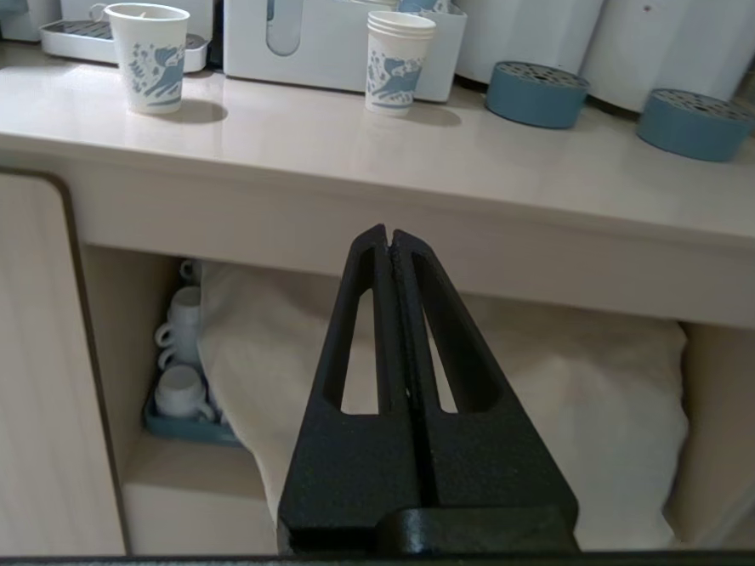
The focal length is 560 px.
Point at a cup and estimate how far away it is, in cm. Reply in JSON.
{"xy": [146, 24], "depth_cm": 48.9}
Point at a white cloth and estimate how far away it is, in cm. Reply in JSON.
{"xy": [588, 362], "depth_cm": 76.0}
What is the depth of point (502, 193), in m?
0.498
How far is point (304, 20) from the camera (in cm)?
63.8
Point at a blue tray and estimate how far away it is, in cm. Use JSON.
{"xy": [165, 427], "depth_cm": 80.9}
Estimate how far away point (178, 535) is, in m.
0.816
